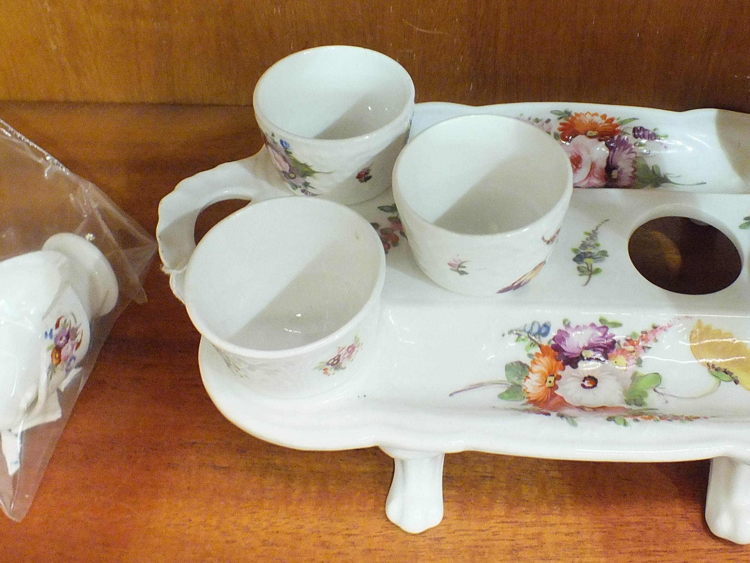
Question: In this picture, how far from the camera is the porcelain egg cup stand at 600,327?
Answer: ~9.8 inches

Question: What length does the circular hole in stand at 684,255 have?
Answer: ~1.4 inches

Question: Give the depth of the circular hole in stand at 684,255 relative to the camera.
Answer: ~11.6 inches

